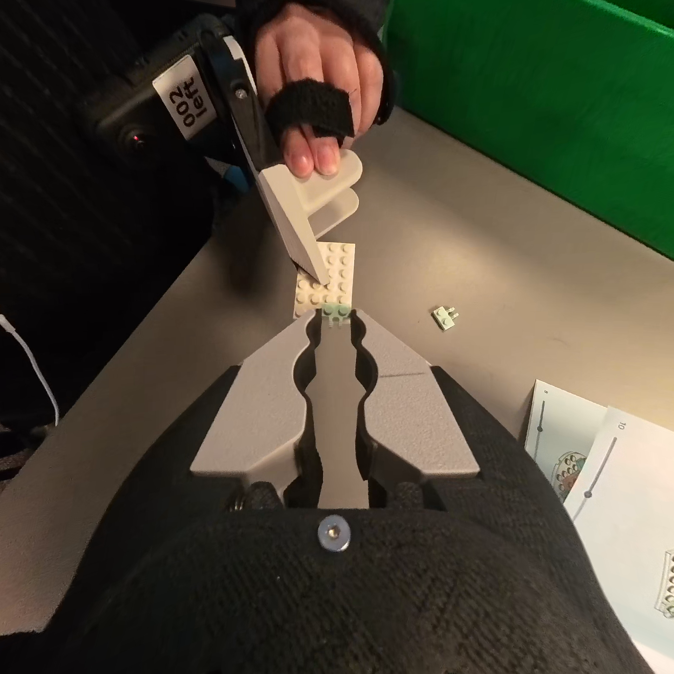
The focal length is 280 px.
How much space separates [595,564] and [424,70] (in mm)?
318

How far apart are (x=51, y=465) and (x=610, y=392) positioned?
38.6cm

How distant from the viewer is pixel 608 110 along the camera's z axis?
0.16 metres

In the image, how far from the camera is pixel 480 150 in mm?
232

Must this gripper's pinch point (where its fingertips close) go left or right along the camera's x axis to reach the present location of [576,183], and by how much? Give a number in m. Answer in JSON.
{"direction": "right", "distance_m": 0.174}

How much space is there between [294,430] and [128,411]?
192 millimetres

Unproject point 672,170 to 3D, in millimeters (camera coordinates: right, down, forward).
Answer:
(195, -97, 164)

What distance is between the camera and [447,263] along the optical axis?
0.709 ft

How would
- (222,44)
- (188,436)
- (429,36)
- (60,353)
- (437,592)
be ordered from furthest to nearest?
(60,353) > (429,36) > (222,44) > (188,436) > (437,592)

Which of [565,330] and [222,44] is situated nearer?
[222,44]

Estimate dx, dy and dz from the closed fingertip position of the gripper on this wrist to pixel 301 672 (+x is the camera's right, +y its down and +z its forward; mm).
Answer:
(-4, 57, -117)

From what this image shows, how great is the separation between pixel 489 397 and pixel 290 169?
0.19m

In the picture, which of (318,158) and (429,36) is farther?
(429,36)

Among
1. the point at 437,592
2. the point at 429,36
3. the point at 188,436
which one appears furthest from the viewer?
the point at 429,36

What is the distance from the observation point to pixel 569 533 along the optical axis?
54 millimetres

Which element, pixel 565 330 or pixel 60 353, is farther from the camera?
pixel 60 353

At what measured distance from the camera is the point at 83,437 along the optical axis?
200mm

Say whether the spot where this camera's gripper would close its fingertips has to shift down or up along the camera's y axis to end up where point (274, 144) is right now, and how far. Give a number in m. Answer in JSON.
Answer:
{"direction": "up", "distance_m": 0.086}

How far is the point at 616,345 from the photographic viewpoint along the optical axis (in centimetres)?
19.6

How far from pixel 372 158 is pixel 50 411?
15.27 inches

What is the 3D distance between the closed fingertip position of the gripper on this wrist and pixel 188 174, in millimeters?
247

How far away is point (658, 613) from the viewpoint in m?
0.13

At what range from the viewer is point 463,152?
0.24 m

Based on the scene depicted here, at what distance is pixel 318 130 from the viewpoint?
0.478ft

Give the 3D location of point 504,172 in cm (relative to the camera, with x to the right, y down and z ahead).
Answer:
(13.7, -13.4, 23.0)

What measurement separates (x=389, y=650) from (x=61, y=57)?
0.29 meters

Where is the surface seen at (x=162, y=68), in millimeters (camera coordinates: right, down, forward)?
(-104, -160, 169)
